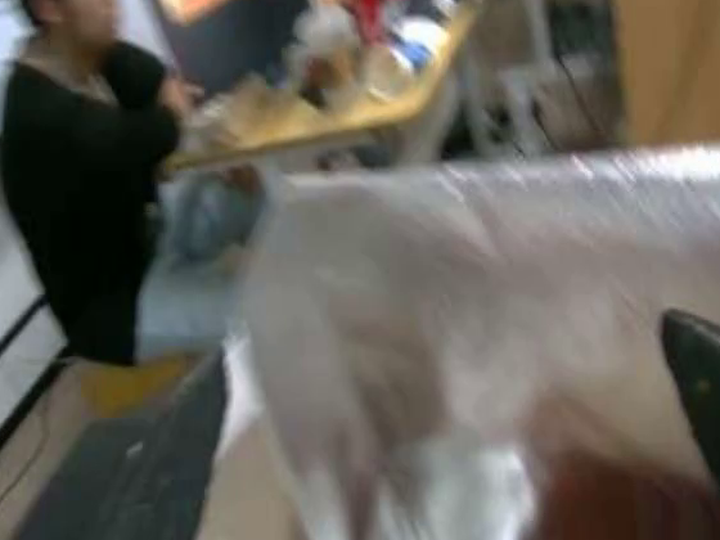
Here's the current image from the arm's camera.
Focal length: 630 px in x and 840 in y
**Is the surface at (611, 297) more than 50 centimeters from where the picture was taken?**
No

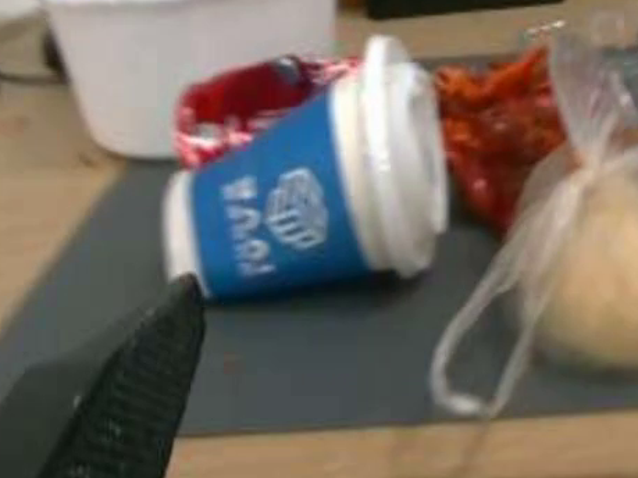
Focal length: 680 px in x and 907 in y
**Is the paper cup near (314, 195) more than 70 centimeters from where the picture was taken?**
No

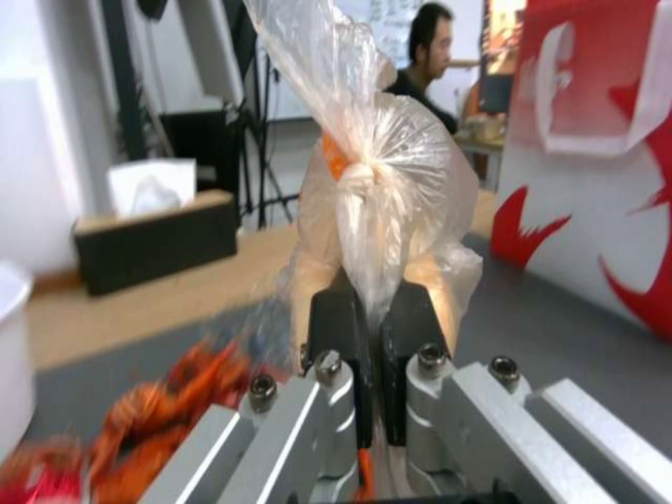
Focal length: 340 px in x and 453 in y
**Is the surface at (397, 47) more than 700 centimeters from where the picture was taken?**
No

